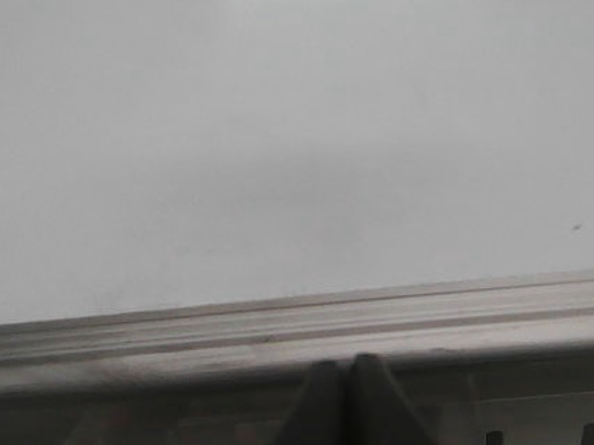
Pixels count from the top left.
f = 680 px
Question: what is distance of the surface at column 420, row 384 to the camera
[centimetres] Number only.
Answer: 18

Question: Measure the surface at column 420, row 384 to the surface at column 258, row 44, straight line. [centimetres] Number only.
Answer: 10

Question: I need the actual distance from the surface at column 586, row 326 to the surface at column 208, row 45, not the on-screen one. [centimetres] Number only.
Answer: 13

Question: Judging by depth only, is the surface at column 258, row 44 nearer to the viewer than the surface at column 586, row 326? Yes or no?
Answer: No.

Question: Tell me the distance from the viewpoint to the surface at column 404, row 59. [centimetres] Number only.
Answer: 19

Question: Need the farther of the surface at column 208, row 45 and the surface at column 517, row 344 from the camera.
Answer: surface at column 208, row 45

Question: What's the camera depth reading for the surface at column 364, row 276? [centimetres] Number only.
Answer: 19

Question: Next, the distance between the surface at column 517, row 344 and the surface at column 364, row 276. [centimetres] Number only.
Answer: 4

